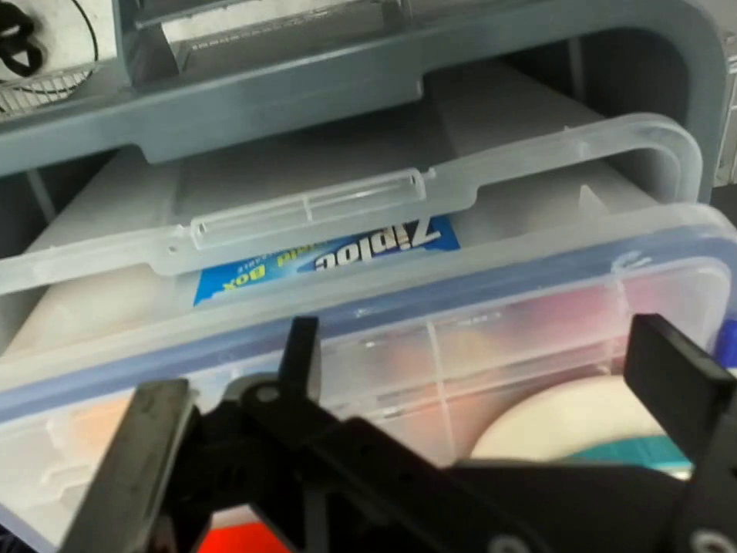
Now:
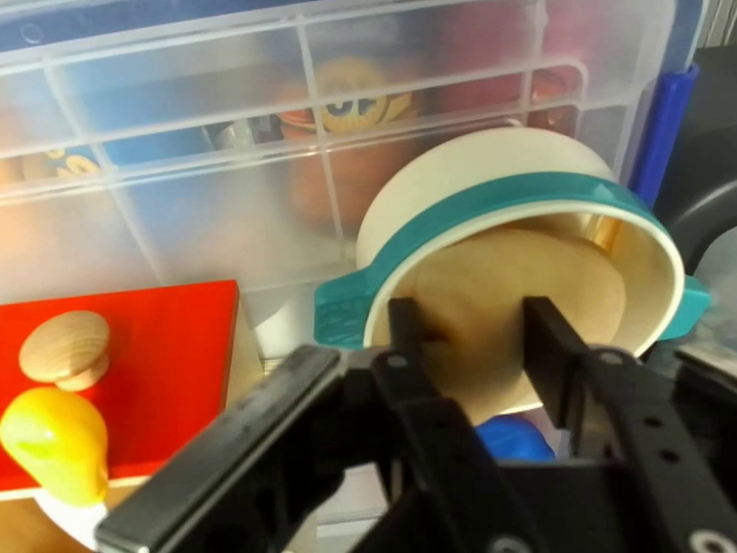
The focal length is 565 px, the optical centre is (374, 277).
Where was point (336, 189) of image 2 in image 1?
[452, 427]
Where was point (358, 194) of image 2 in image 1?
[469, 429]
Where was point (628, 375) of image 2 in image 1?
on the gripper
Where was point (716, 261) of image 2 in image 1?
out of view
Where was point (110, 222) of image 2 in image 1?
hidden
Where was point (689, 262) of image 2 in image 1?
out of view
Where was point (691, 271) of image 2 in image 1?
out of view
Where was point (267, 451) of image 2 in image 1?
on the gripper
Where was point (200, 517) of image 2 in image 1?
on the gripper
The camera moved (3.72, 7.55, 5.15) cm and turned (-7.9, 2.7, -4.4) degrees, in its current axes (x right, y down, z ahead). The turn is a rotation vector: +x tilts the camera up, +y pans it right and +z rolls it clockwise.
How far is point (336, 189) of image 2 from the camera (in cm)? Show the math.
Same point in image 1: (452, 427)
Lens distortion: small
With the camera's turn undone = (452, 427) rotated by (7.9, -2.7, 4.4) degrees = (415, 350)
Shift in y = 350 - 189 = 161 px
Pixels from centre = 350 - 277 = 73 px
Depth = (focal length * move down - pixels from centre * move ahead) / shift = (565 * 7.55 - 73 * 5.15) / 161 = (4265.75 - 375.95) / 161 = 3889.8 / 161 = 24.2 cm
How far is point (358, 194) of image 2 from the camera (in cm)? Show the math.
Same point in image 1: (469, 429)
Lens distortion: small
With the camera's turn undone = (469, 429) rotated by (7.9, -2.7, 4.4) degrees = (431, 353)
Shift in y = 353 - 194 = 159 px
Pixels from centre = 353 - 277 = 76 px
Depth = (focal length * move down - pixels from centre * move ahead) / shift = (565 * 7.55 - 76 * 5.15) / 159 = (4265.75 - 391.4) / 159 = 3874.35 / 159 = 24.4 cm
